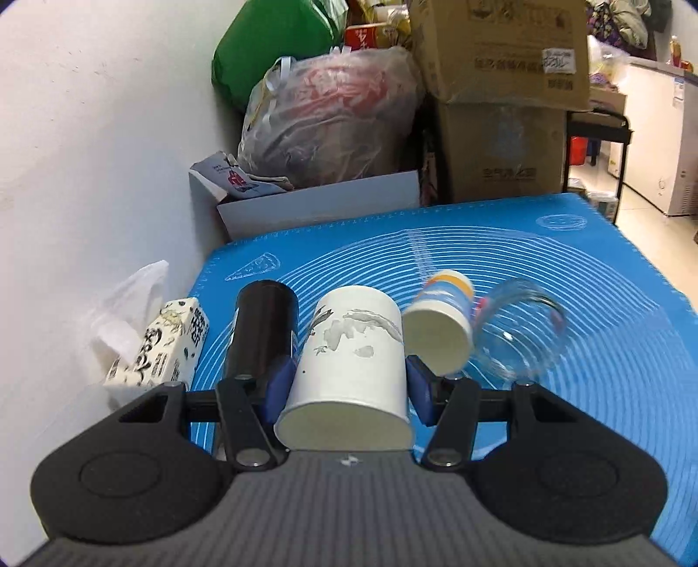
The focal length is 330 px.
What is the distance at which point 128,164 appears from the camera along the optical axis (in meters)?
0.348

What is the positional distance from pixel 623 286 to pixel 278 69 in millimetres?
663

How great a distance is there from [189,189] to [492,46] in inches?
21.28

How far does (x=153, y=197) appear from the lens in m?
0.406

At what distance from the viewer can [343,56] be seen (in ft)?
1.679

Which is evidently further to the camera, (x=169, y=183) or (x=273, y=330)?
(x=169, y=183)

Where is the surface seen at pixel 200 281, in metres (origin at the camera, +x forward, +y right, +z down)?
(0.485, -0.243, -0.005)

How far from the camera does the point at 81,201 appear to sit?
0.875ft

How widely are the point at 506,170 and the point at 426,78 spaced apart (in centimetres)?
22.8

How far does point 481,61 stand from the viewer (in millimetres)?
360

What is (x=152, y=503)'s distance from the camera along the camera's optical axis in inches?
1.59

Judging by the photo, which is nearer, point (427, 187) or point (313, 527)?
point (313, 527)

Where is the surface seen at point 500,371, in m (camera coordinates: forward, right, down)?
(0.256, 0.129, 0.076)

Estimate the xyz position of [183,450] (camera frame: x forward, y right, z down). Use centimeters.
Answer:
(5.7, -3.6, 3.6)

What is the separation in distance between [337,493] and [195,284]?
499 mm

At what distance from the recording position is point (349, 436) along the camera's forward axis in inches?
4.13

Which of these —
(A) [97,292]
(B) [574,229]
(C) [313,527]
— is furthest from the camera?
(B) [574,229]

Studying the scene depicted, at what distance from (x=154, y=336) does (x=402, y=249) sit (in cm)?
33.3

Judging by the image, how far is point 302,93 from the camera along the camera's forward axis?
1.698 feet

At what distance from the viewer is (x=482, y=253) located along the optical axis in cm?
40.5

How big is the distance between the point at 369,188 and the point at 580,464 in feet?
1.661

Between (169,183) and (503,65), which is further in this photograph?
(169,183)

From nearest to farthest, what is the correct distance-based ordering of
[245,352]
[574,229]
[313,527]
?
1. [313,527]
2. [245,352]
3. [574,229]
